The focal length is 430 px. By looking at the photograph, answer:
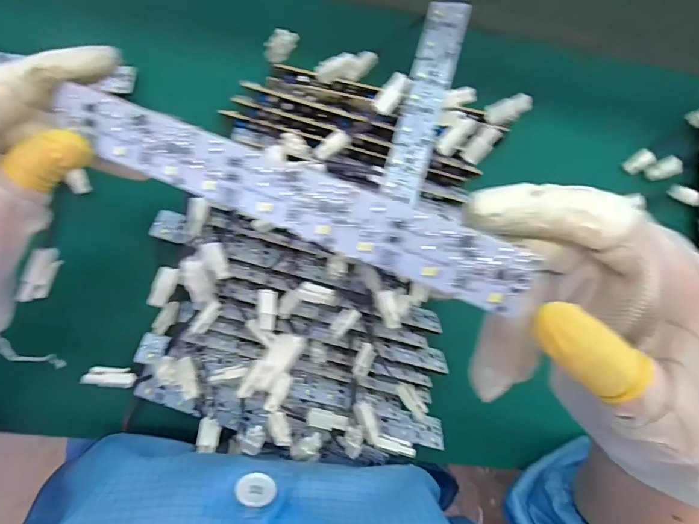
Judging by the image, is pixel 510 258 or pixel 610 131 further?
pixel 610 131

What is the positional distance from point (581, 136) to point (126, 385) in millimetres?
485

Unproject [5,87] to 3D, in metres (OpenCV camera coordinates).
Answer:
(-0.125, -0.064, 0.146)

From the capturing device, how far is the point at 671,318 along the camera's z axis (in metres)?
0.153

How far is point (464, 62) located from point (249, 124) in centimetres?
34.3

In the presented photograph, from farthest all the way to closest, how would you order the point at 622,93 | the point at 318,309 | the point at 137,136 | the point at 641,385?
the point at 622,93 → the point at 318,309 → the point at 137,136 → the point at 641,385

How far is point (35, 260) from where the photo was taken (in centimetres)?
18.4

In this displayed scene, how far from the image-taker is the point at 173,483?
0.204m

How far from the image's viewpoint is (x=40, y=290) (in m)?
0.190

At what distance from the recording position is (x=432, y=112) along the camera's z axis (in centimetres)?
29.5

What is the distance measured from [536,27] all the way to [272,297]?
449mm

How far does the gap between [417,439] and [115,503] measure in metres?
0.211

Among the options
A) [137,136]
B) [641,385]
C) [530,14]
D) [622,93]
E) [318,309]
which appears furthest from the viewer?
[530,14]

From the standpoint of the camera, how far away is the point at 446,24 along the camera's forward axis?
307mm

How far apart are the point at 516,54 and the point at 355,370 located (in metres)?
0.428

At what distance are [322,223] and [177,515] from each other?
152mm

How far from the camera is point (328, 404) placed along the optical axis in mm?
310

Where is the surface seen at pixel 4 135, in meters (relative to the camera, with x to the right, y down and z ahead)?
(-0.137, -0.050, 0.159)

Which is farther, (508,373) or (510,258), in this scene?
(508,373)

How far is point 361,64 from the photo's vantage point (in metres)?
0.334

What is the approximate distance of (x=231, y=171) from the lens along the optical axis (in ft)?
0.513

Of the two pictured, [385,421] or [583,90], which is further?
[583,90]

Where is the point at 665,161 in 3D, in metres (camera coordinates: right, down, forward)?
(0.278, -0.089, 0.401)
